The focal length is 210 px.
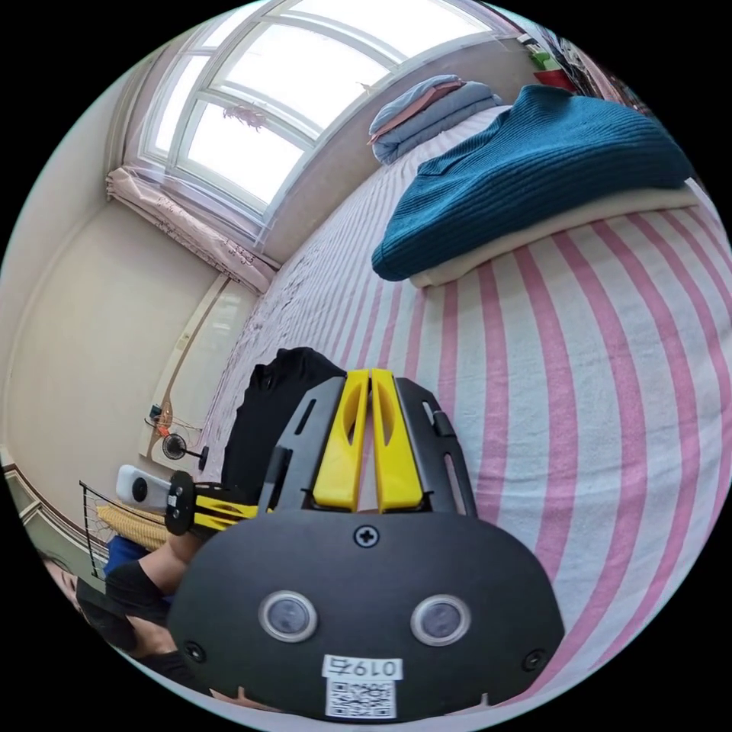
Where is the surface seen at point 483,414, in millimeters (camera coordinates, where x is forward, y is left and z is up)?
(130, -77, -29)

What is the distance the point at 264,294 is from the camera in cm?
214.8

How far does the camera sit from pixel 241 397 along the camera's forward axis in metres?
0.927

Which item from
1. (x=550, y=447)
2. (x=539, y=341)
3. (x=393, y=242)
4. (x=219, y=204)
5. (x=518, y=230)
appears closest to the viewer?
(x=550, y=447)

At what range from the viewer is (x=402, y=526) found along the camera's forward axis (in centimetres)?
4.7

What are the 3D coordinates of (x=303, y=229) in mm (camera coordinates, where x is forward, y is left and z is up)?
(1737, 627, 1365)

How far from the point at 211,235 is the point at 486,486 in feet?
8.998

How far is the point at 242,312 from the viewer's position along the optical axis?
217.2 centimetres

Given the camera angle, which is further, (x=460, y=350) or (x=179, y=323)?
(x=179, y=323)

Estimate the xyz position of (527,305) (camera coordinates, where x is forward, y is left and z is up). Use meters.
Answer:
(0.130, -0.118, 0.049)

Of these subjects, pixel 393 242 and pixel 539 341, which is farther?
pixel 393 242

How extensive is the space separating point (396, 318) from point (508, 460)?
0.200 m

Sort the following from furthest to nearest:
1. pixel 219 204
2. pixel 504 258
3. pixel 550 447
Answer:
pixel 219 204
pixel 504 258
pixel 550 447

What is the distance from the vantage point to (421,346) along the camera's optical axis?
20.6 centimetres

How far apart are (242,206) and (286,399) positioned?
8.544 feet

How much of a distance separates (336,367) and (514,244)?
10.10 inches

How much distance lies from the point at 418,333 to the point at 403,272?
7.0cm

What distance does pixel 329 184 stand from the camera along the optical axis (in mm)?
1310

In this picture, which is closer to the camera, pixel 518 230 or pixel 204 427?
pixel 518 230

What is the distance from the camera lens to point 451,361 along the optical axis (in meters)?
0.171

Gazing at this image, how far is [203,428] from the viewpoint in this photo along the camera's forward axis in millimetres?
1620

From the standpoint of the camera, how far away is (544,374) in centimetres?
10.5

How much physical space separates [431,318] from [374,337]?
3.47 inches
